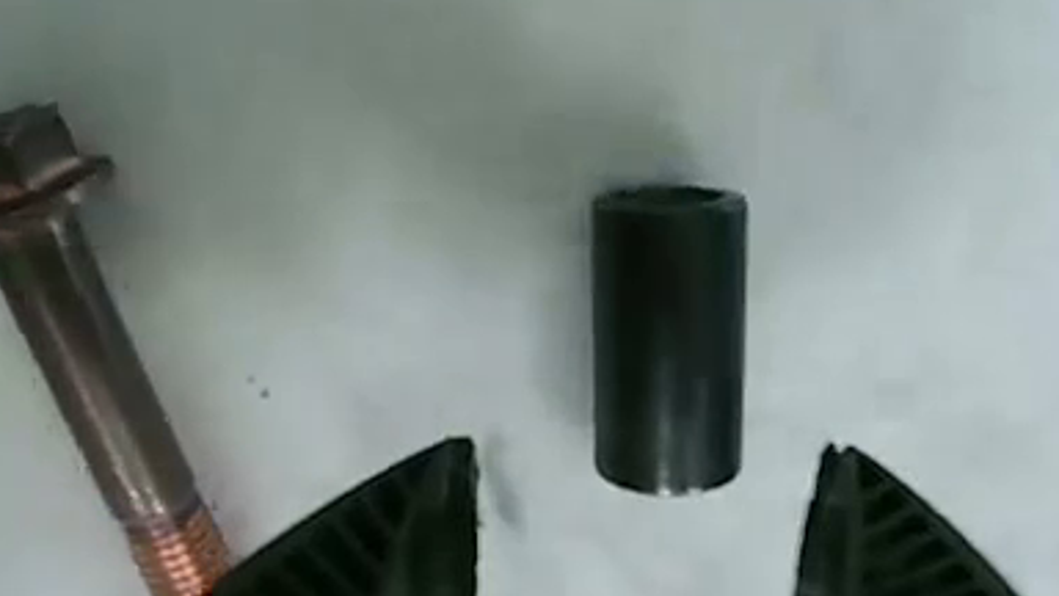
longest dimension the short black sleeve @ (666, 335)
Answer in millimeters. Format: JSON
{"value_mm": 35}

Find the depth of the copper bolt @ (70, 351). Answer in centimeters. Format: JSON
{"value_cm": 13}

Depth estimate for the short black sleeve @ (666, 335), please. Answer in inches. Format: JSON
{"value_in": 5}

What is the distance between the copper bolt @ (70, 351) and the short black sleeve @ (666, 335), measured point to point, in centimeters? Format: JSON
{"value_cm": 6}

